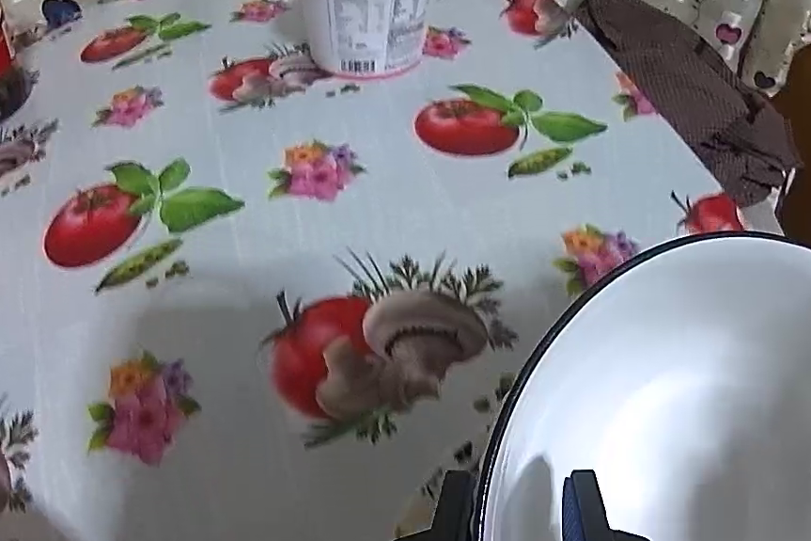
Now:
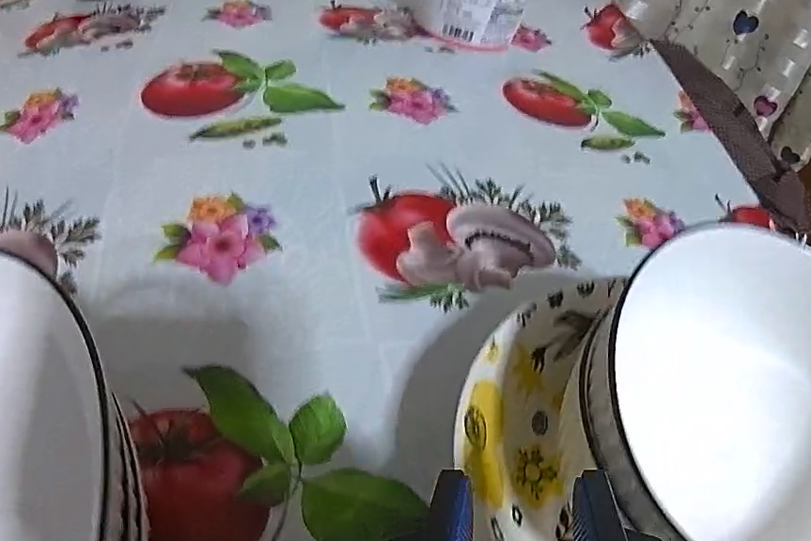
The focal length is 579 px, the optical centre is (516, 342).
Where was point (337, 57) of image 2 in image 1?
[232, 137]
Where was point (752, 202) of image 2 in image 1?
[713, 190]
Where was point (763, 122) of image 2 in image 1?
[729, 51]
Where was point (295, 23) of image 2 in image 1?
[187, 101]
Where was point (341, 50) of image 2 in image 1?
[236, 125]
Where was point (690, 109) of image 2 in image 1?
[631, 89]
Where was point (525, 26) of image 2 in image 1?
[437, 30]
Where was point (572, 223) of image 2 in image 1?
[504, 286]
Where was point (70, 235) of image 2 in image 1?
[12, 436]
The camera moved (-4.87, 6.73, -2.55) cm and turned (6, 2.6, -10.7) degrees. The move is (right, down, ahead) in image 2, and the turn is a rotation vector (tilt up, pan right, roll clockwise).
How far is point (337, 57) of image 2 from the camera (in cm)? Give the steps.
Match in image 1: (232, 137)
Lens distortion: too large to triangulate
Estimated depth ~ 35.6 cm
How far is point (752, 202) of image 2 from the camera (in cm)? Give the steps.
Match in image 1: (713, 190)
Lens distortion: too large to triangulate
Estimated depth ~ 40.2 cm
